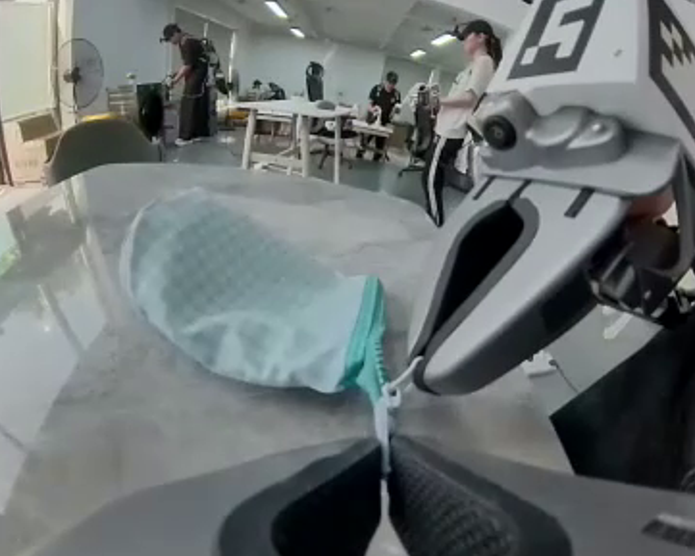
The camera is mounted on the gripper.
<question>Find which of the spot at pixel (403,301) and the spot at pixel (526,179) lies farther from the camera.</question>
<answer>spot at pixel (403,301)</answer>
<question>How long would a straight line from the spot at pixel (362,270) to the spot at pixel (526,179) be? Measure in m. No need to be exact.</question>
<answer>0.19</answer>
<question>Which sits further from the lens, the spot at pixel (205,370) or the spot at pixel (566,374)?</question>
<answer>spot at pixel (566,374)</answer>
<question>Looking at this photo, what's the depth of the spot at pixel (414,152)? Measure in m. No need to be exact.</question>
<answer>3.37</answer>
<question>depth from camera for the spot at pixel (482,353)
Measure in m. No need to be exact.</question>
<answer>0.10</answer>
